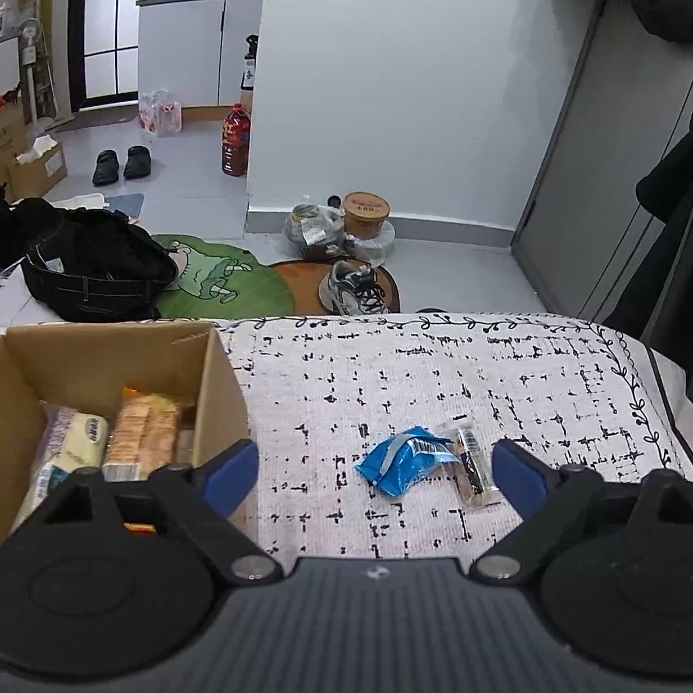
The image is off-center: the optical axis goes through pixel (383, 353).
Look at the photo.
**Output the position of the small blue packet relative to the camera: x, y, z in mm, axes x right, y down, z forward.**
(20, 67, 247)

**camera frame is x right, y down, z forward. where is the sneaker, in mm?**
(-59, -124, 949)

